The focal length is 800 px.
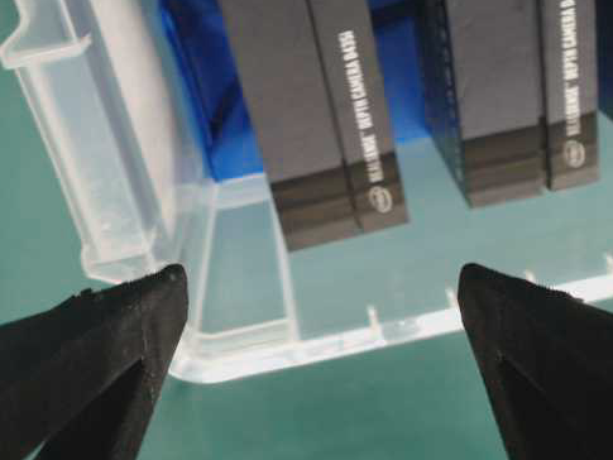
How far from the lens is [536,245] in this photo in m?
0.316

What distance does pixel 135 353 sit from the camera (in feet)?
0.459

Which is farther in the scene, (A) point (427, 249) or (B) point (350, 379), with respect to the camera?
(B) point (350, 379)

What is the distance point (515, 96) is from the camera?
1.007 ft

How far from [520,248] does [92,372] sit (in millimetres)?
230

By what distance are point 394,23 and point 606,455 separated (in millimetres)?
310

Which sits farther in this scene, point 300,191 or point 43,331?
point 300,191

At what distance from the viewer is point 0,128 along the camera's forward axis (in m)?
0.406

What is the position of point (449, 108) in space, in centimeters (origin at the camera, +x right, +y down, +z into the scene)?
(5.7, -4.9, 32.4)

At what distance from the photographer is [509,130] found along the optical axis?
313 mm

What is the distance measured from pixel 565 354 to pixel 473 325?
0.147 feet

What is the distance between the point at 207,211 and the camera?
38.0 centimetres

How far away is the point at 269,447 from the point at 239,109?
0.237m

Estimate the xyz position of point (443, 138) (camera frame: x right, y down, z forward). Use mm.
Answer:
(61, -41, 358)

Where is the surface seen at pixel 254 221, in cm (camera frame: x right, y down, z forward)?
(-2.4, -0.4, 37.5)

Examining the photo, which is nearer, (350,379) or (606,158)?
(606,158)

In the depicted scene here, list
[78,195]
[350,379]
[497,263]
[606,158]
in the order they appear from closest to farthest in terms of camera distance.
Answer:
[78,195] → [497,263] → [606,158] → [350,379]

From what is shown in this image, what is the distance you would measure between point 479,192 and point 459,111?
1.39 inches

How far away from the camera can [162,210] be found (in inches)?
11.71

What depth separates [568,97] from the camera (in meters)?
0.308

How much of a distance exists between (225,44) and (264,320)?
0.459ft

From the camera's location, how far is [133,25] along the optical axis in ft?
0.997

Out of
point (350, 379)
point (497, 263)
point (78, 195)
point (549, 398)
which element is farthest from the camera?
point (350, 379)
